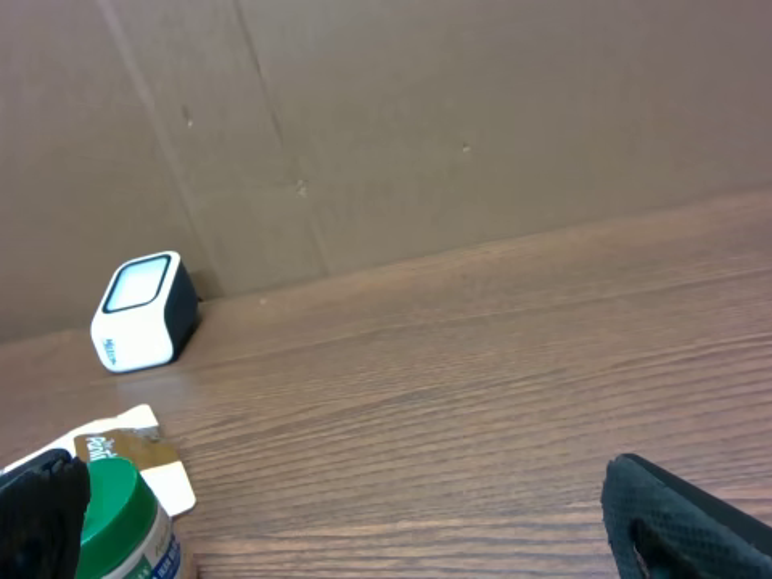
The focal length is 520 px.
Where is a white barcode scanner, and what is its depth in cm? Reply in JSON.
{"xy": [143, 320], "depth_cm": 54.7}
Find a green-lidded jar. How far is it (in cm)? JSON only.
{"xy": [129, 544], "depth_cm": 25.3}
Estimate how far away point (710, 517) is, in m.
0.07
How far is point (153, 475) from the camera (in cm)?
37.7
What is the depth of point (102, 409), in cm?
51.8
